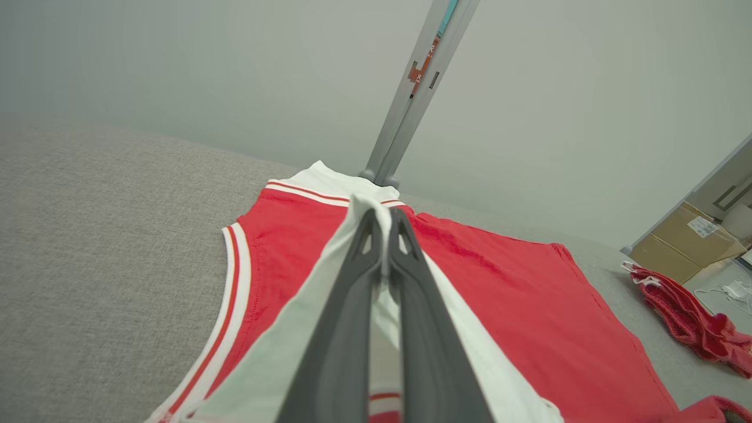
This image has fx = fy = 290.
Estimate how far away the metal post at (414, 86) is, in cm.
62.8
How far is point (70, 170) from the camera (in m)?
0.227
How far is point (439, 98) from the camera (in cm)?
61.9
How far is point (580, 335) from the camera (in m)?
0.284
